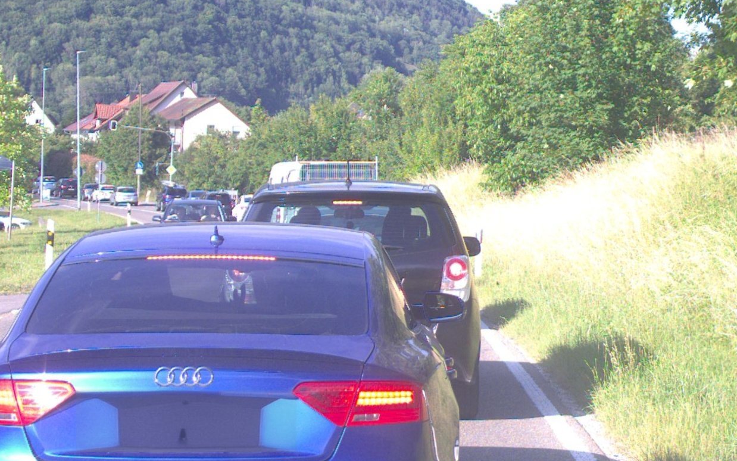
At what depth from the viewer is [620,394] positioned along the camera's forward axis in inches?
558

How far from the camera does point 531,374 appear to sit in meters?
17.5

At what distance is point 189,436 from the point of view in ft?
21.7

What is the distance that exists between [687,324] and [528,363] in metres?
1.81

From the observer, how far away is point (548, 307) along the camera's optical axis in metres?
25.0

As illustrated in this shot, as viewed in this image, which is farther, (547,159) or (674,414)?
(547,159)

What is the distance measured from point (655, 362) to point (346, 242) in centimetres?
868

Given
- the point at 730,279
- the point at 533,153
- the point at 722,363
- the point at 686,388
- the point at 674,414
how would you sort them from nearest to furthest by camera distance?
the point at 674,414
the point at 686,388
the point at 722,363
the point at 730,279
the point at 533,153

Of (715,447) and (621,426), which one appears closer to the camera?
(715,447)

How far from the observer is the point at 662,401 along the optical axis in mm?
13643

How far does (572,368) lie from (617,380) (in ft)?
7.74

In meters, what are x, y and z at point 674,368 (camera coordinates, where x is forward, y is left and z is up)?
(15.31, -2.31, -1.03)

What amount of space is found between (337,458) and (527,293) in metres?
21.5

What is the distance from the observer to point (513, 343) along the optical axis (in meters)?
20.9

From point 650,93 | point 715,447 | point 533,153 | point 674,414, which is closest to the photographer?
point 715,447

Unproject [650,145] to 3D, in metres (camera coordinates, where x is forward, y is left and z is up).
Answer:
(56.96, -7.90, 2.38)

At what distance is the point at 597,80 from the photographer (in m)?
56.7

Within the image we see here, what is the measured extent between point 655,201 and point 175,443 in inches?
1301

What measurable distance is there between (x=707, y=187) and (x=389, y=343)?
31956 millimetres

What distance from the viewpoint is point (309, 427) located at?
6.60 metres

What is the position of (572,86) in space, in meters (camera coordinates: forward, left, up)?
(56.96, -5.72, 4.00)

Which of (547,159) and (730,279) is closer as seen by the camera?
(730,279)

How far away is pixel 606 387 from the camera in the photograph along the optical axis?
15.4 metres
